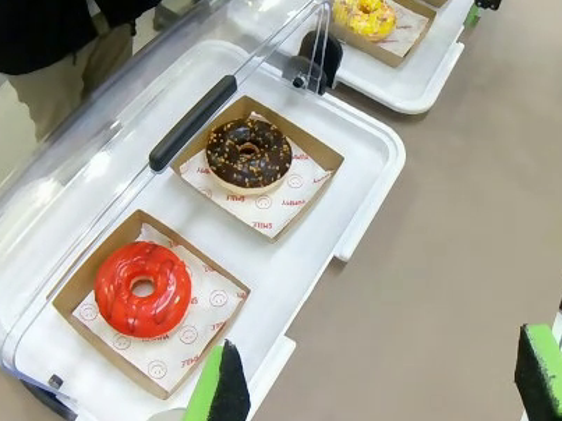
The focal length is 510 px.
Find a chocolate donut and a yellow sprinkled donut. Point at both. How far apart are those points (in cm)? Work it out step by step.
Chocolate donut: pixel (247, 151), depth: about 52.9 cm
Yellow sprinkled donut: pixel (359, 9), depth: about 69.7 cm
Gap across the image: about 25.7 cm
Depth gap = 69.7 - 52.9 = 16.8 cm
Distance = sqrt(gap across the image^2 + depth gap^2) = sqrt(25.7^2 + 16.8^2) = 30.7 cm
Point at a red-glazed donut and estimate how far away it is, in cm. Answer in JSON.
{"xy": [135, 315], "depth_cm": 41.8}
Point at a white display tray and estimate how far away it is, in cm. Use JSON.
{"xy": [282, 269], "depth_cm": 50.2}
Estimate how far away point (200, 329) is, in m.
0.453
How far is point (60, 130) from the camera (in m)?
0.373
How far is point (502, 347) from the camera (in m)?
0.513
